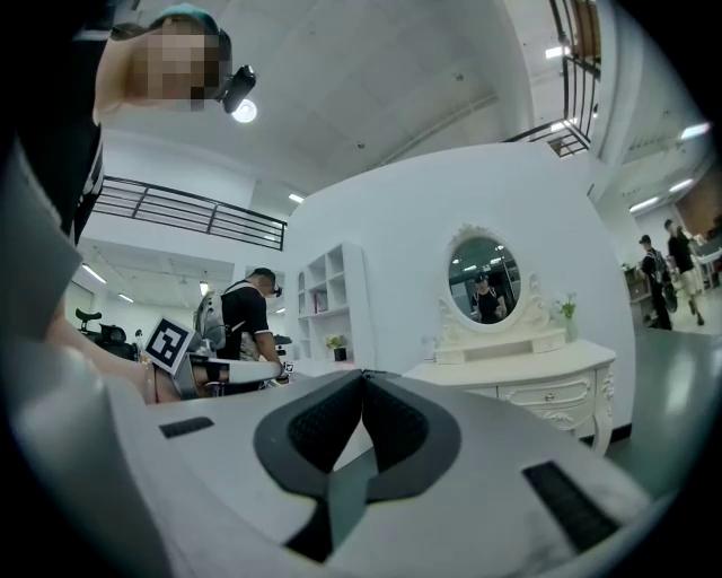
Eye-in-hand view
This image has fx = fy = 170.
farther from camera: the point at (263, 262) or the point at (487, 184)? Answer: The point at (263, 262).
Is the distance from the camera to the point at (339, 196) smaller than the distance from the camera to the point at (264, 219)? Reply YES or NO. Answer: YES.
What's the range from the camera to the point at (493, 313) in meters? A rough figure will do. Answer: 0.9 m.
quick q: the point at (431, 253) under 0.8 m from the cam? Reply YES or NO. Answer: NO.
If I'm looking through this camera, how far away is the point at (246, 215) in meters? A rough figure will do. Answer: 3.2 m.
